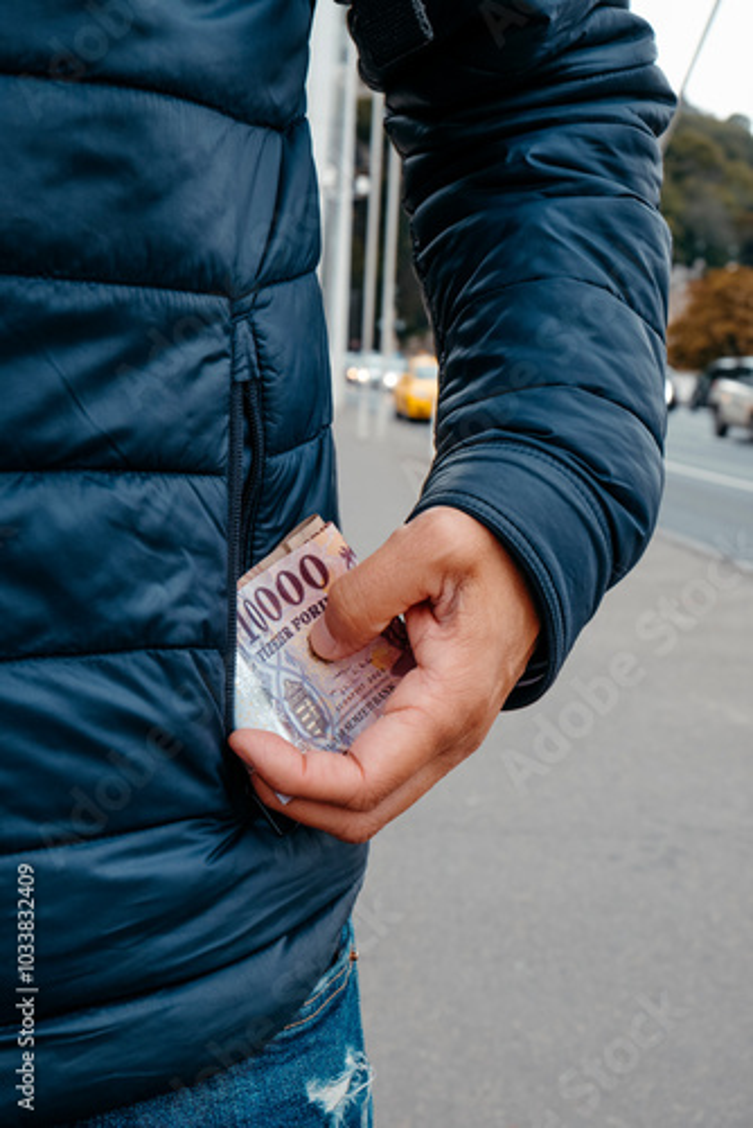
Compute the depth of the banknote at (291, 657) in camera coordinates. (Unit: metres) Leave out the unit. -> 0.674
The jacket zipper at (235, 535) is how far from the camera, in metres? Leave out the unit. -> 0.642
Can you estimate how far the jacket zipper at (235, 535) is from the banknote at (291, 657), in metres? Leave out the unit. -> 0.055
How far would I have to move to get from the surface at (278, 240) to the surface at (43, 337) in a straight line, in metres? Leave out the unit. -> 0.094
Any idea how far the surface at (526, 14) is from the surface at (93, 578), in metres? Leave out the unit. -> 0.241
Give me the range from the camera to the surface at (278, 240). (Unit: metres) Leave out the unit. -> 0.645
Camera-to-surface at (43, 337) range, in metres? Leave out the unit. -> 0.595
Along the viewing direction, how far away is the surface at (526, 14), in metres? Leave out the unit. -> 0.655
